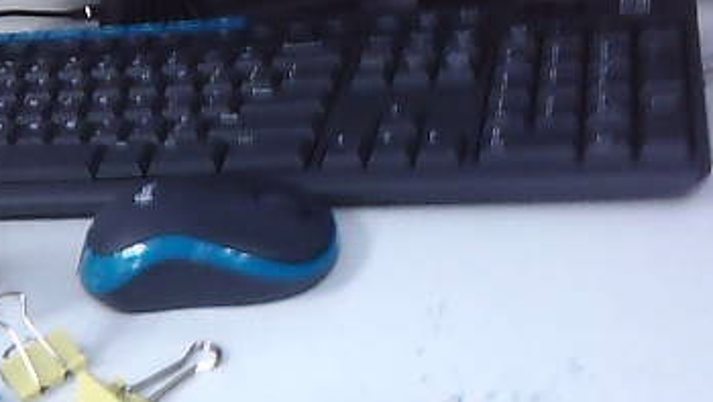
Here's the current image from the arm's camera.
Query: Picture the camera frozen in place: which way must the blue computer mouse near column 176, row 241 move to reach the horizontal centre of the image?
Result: Right.
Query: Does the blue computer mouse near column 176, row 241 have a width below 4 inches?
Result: Yep.
